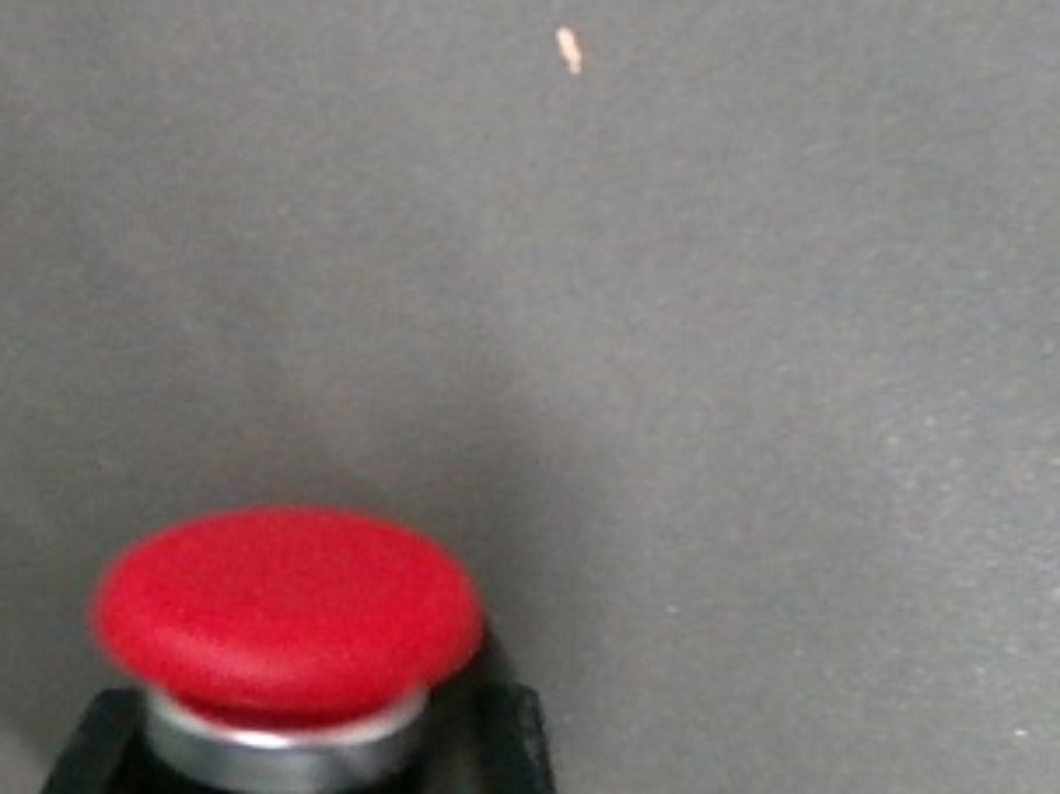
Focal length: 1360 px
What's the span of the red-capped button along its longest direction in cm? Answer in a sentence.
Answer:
My estimate is 3.9 cm.
